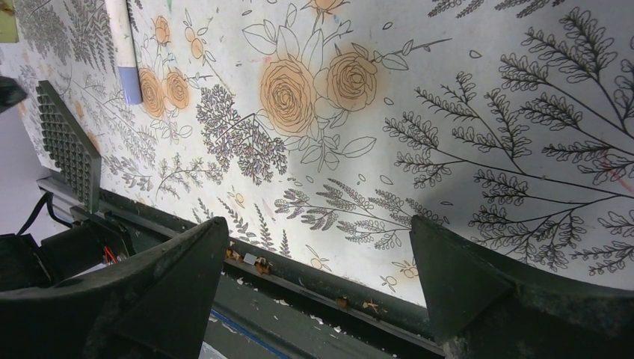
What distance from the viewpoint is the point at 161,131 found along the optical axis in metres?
0.268

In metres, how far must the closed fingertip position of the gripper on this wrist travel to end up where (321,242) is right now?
0.051

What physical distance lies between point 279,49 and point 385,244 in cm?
11.4

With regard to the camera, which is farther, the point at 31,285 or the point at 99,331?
the point at 31,285

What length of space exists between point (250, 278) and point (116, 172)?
21.4 cm

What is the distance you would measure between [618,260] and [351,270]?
4.68 inches

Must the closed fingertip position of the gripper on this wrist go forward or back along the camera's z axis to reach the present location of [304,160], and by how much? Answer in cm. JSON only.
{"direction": "forward", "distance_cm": 3.2}

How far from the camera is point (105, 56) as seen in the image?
0.282 meters

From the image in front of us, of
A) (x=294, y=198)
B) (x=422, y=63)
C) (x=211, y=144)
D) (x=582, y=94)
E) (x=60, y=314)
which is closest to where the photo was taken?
(x=60, y=314)

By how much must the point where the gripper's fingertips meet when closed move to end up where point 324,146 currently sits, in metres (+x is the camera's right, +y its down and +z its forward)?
(0.003, -0.037, 0.020)

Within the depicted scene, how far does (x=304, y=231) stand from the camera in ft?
0.665

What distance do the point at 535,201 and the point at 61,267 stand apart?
1.706 feet

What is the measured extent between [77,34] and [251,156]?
0.783 feet

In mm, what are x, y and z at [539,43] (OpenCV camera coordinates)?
(70, -45, 102)

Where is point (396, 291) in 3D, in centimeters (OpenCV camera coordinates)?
(4.1, 5.8, 17.4)

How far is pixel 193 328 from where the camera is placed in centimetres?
11.0

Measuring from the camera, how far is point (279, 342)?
271 mm

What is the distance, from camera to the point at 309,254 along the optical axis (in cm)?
20.7

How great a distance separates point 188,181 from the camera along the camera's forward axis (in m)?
0.270

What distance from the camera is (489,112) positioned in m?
0.118

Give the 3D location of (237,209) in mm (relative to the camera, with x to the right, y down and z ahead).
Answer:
(-61, 20, 239)

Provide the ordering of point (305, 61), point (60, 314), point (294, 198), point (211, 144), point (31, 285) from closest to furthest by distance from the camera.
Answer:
point (60, 314) → point (305, 61) → point (294, 198) → point (211, 144) → point (31, 285)

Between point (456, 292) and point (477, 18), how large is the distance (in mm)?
92

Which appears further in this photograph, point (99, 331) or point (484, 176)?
point (484, 176)

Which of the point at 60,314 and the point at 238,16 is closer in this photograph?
the point at 60,314

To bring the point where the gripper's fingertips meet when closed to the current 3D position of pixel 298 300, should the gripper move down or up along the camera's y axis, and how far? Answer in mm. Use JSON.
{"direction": "down", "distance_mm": 70}

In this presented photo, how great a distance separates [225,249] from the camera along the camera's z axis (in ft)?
0.479
